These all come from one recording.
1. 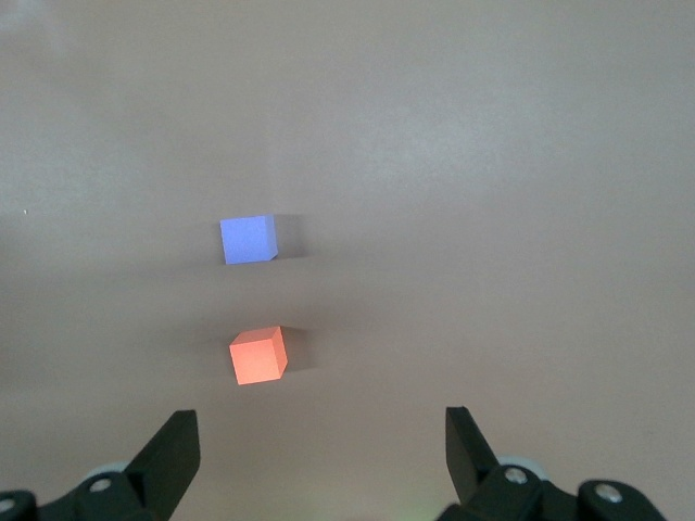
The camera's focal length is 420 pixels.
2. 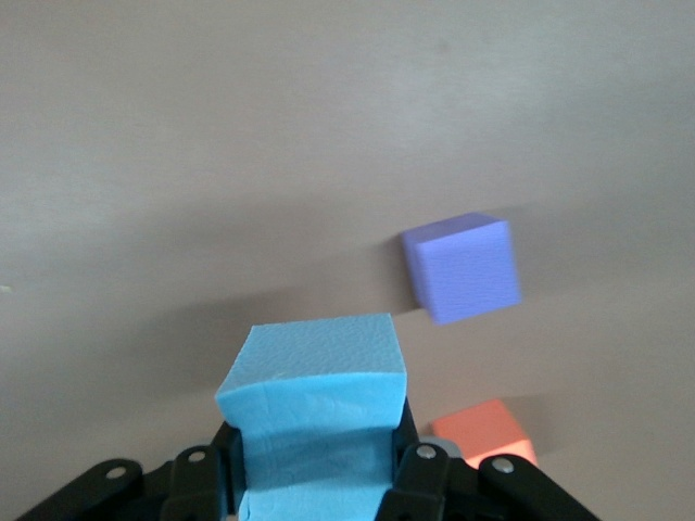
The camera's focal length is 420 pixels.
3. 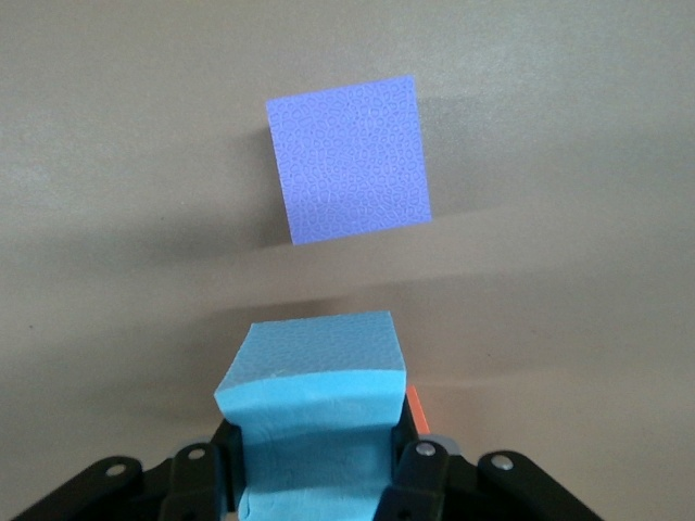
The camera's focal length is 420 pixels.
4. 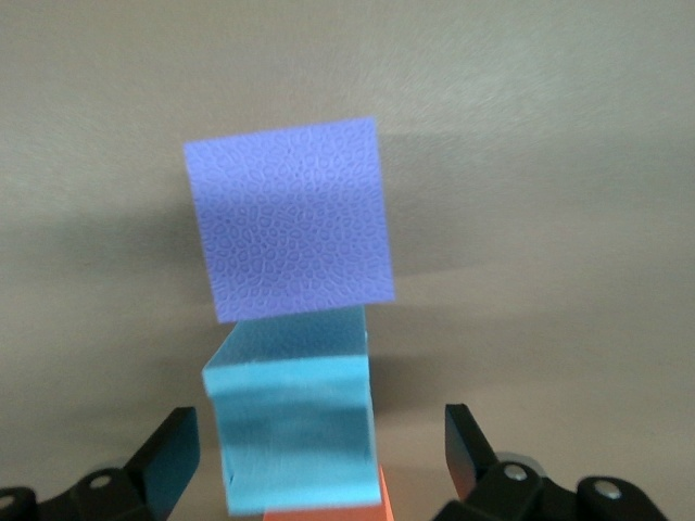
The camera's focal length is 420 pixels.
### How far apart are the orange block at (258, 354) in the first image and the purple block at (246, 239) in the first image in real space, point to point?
0.162 metres

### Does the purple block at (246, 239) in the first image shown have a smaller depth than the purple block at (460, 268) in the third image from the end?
no

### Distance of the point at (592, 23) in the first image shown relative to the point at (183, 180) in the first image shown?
0.602 metres

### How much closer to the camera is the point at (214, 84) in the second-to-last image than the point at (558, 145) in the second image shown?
0.109 metres

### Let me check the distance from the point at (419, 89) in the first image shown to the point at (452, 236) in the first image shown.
0.210 metres

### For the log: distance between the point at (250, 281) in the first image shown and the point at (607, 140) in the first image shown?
0.549 metres

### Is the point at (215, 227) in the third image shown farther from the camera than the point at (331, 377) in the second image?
yes

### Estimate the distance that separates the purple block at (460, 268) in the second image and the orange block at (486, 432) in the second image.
0.158 metres

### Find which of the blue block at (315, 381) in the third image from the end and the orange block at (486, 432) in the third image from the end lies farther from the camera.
the orange block

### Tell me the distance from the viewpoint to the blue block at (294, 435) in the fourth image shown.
0.125 metres

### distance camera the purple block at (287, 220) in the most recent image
0.132 metres

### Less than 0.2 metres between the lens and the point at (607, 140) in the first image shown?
no

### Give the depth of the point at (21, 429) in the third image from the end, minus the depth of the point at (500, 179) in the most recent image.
0.162 metres

